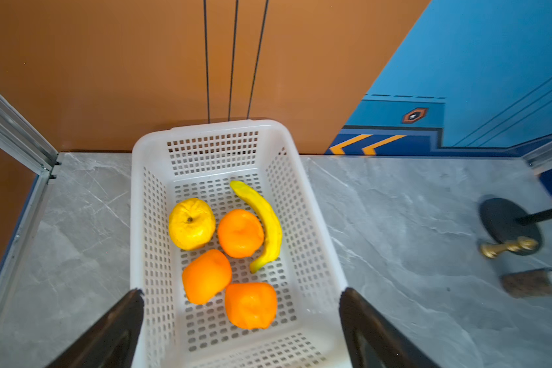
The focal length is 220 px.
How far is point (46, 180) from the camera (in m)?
0.436
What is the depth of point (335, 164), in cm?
50.9
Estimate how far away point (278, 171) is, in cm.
41.8
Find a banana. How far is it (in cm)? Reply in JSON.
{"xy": [246, 193], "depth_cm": 41.2}
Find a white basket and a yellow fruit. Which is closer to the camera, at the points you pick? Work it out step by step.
White basket: at (187, 162), depth ~ 41.4 cm
Yellow fruit: at (192, 218), depth ~ 34.4 cm
Comparison: 34.4 < 41.4
Closer to the camera: yellow fruit
